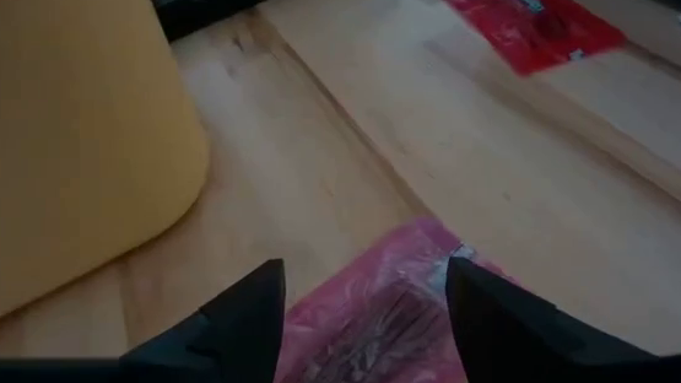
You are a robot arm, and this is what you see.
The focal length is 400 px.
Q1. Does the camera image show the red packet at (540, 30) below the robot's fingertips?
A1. No

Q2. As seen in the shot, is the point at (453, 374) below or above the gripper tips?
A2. Below

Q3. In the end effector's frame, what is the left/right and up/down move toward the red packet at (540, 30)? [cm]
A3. Right: 11.4 cm, then up: 6.9 cm

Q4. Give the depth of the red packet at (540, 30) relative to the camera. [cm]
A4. 22.0 cm

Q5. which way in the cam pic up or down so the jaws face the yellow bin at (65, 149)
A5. Up

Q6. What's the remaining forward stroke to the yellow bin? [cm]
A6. 3.3 cm

